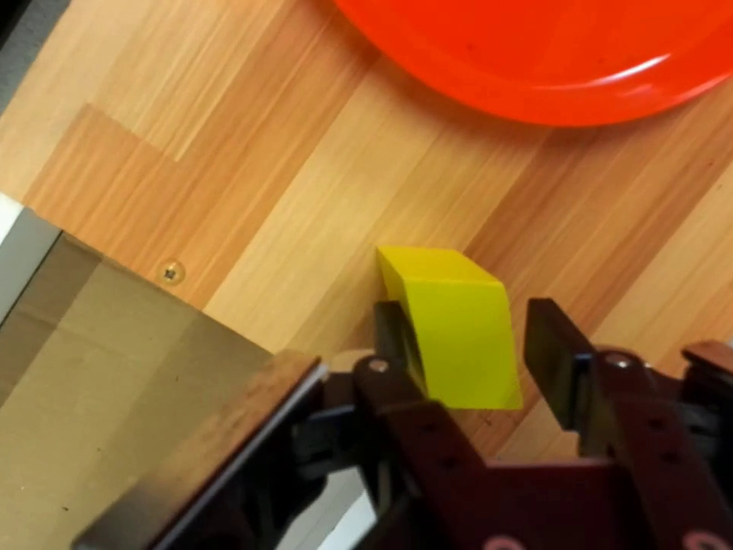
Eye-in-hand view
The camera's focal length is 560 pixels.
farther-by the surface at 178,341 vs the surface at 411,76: 11.0 centimetres
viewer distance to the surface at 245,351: 30.0 centimetres
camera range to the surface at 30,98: 16.8 centimetres
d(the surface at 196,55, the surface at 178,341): 16.3 centimetres
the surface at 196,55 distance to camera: 17.1 centimetres
